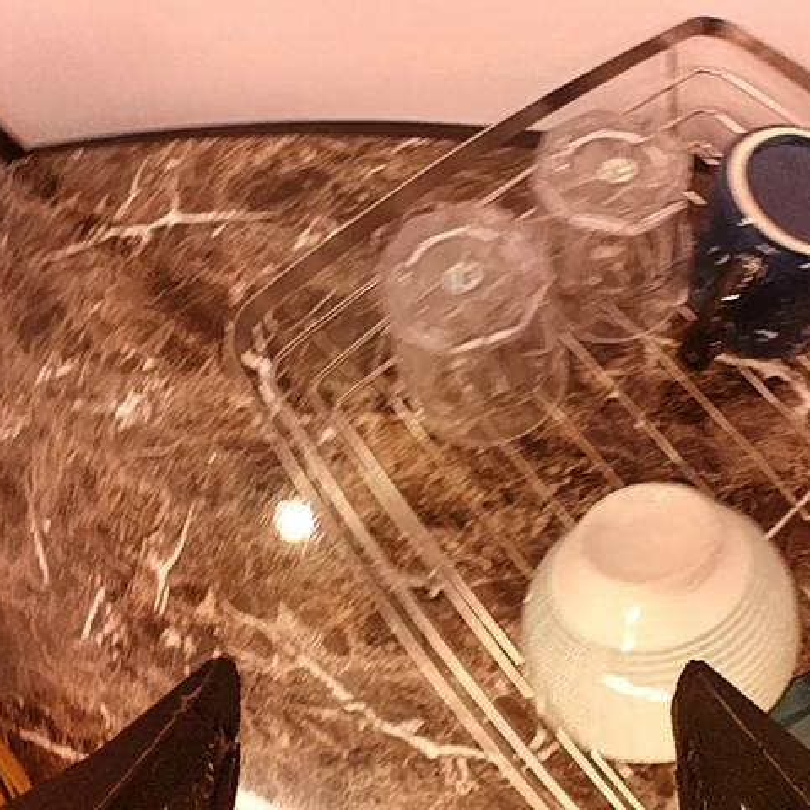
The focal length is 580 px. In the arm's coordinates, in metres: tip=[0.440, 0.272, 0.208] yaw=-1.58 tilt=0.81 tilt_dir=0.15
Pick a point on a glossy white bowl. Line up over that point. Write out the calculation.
Glossy white bowl: at (657, 616)
Spot straight below the gripper: (522, 641)
Offset right in the image ≈ 0.049 m
Offset up in the image ≈ 0.012 m
Image right, in the arm's axes = (cos(yaw), sin(yaw)) = (cos(-1.58), sin(-1.58)) = (-0.009, -1.000)
Image up, in the arm's axes = (-sin(yaw), cos(yaw)) = (1.000, -0.009)
Move = offset right · image right + offset up · image up = 0.049 · (-0.009, -1.000) + 0.012 · (1.000, -0.009) = (0.012, -0.049) m
Target = tip + move = (0.440, 0.272) + (0.012, -0.049) = (0.452, 0.223) m
Length of the move = √(0.012² + (-0.049)²) = 0.050 m
Lined up to begin with (within 0.02 m)? 0.050 ≥ 0.02, so no
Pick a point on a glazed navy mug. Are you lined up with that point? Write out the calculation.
Glazed navy mug: at (783, 237)
Spot straight below the gripper: (522, 641)
Offset right in the image ≈ 0.119 m
Offset up in the image ≈ 0.147 m
Image right, in the arm's axes = (cos(yaw), sin(yaw)) = (cos(-1.58), sin(-1.58)) = (-0.009, -1.000)
Image up, in the arm's axes = (-sin(yaw), cos(yaw)) = (1.000, -0.009)
Move = offset right · image right + offset up · image up = 0.119 · (-0.009, -1.000) + 0.147 · (1.000, -0.009) = (0.146, -0.120) m
Target = tip + move = (0.440, 0.272) + (0.146, -0.120) = (0.586, 0.152) m
Length of the move = √(0.146² + (-0.120)²) = 0.189 m
Lined up (within 0.02 m)? 0.189 ≥ 0.02, so no
